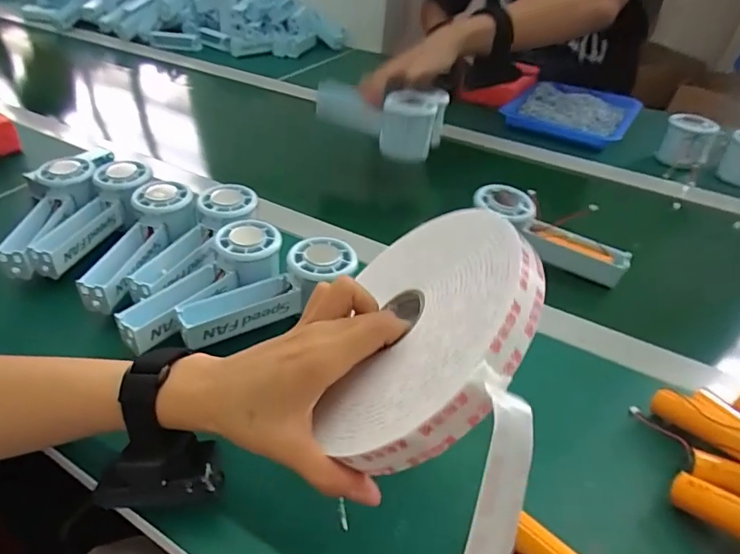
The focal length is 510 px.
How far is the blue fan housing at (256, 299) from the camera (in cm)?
41.7
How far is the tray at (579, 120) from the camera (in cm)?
83.1
